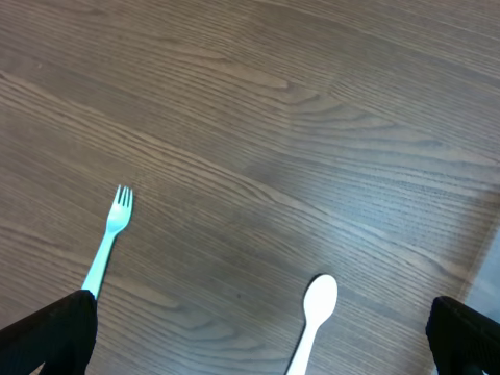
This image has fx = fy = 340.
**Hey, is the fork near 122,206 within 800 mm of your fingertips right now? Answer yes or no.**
Yes

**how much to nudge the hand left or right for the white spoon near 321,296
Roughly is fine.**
60 mm right

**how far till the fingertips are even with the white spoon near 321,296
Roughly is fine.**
Approx. 204 mm

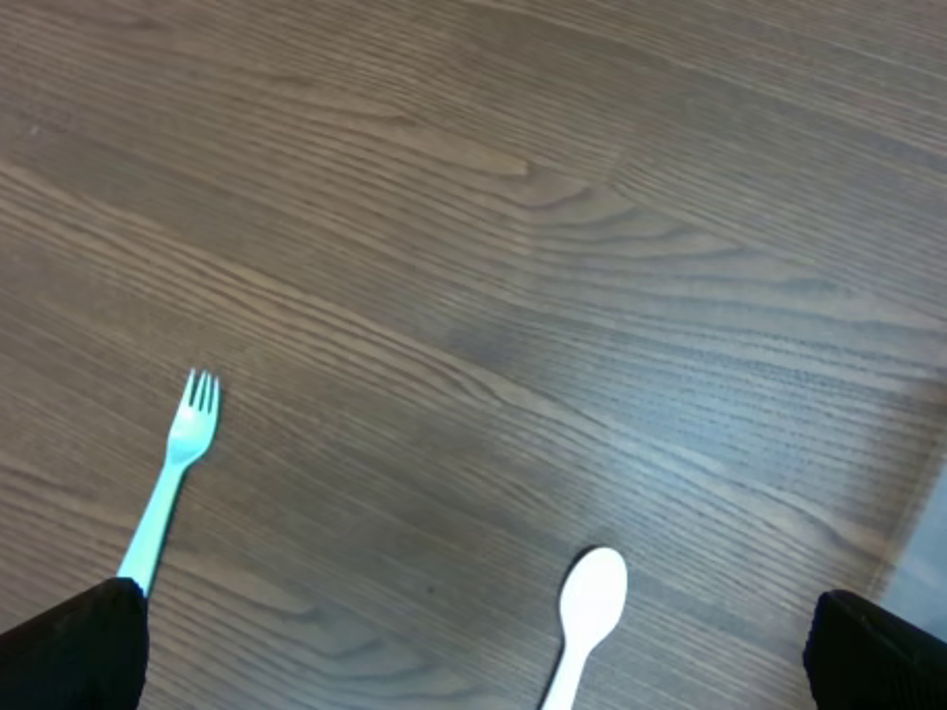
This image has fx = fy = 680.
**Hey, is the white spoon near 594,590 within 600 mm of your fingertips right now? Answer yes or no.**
Yes

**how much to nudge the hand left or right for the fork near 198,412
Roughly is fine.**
166 mm left

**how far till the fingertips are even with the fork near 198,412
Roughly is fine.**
Approx. 269 mm

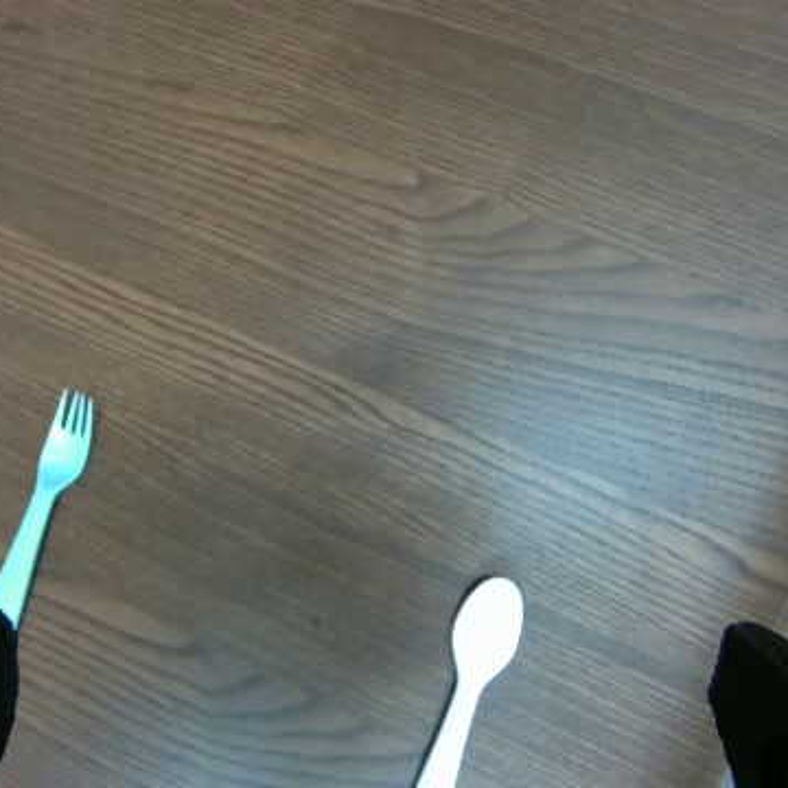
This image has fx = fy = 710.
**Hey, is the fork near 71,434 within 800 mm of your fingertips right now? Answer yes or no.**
Yes

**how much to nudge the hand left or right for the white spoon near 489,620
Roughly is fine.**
60 mm right

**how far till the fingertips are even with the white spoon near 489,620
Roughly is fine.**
Approx. 205 mm

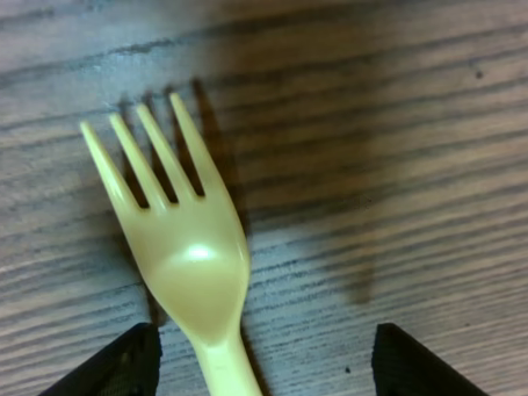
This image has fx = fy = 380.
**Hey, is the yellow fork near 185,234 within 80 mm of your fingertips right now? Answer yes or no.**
Yes

